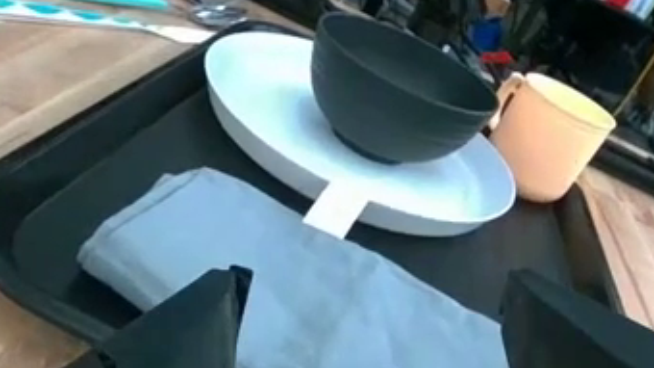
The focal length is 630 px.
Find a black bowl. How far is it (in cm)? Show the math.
Location: (408, 105)
Edge pixels: (312, 57), (470, 136)
Apparent span = sqrt((470 - 312)^2 + (136 - 57)^2) = 177 px
Actual span: about 12.5 cm
Depth = focal length * actual span / apparent span = 630 * 12.5 / 177 = 44.5 cm
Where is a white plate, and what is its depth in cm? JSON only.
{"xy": [437, 197], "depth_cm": 45.5}
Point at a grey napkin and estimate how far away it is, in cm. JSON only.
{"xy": [364, 349], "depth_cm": 30.9}
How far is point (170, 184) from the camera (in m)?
0.330
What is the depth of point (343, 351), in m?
0.303
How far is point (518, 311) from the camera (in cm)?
9.8
